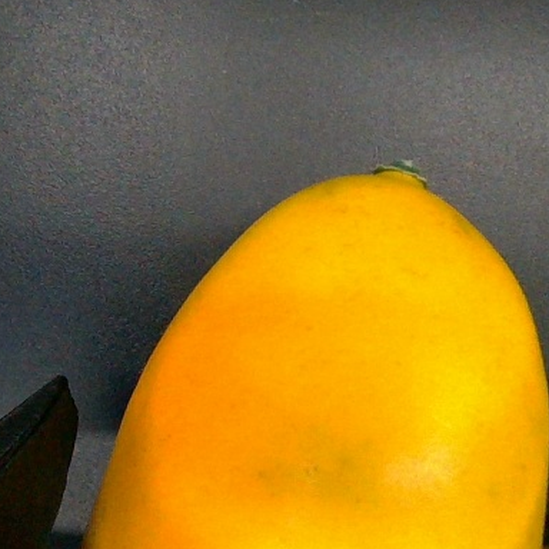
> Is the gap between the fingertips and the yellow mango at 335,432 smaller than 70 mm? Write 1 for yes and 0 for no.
1
